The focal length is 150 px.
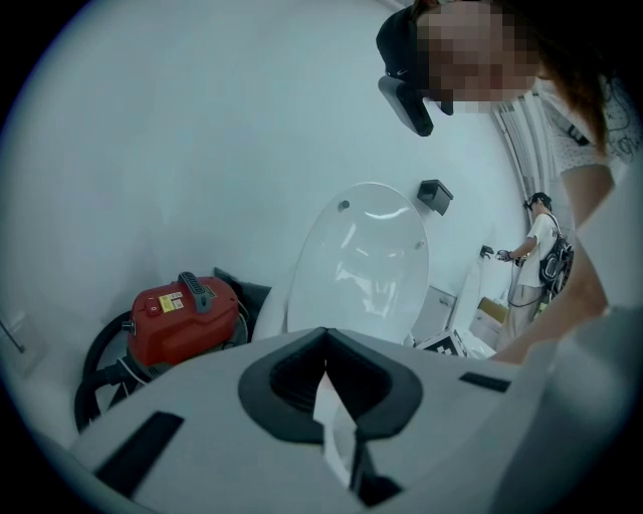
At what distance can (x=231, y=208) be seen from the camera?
1.661 feet

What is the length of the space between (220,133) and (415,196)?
91.7 centimetres

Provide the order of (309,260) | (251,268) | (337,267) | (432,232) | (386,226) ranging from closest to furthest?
1. (309,260)
2. (337,267)
3. (386,226)
4. (251,268)
5. (432,232)

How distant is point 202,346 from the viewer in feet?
0.82

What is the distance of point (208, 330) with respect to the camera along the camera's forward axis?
0.27 meters

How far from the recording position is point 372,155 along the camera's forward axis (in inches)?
22.89

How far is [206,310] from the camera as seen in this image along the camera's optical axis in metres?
0.28

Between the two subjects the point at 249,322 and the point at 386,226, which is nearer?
the point at 386,226

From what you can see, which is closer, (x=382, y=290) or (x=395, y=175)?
(x=382, y=290)

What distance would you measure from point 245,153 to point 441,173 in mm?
1022

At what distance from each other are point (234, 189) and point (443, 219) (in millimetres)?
1127

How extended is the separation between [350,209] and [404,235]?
169 mm

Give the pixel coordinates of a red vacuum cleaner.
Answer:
(183,319)

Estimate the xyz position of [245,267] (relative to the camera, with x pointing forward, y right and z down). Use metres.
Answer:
(0.571, -0.312, 0.046)

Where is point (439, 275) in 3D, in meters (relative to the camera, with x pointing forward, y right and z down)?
(0.929, 0.831, 0.140)

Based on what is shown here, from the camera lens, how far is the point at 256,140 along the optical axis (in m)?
0.46

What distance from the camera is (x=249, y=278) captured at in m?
0.58

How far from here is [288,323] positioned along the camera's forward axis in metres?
0.25
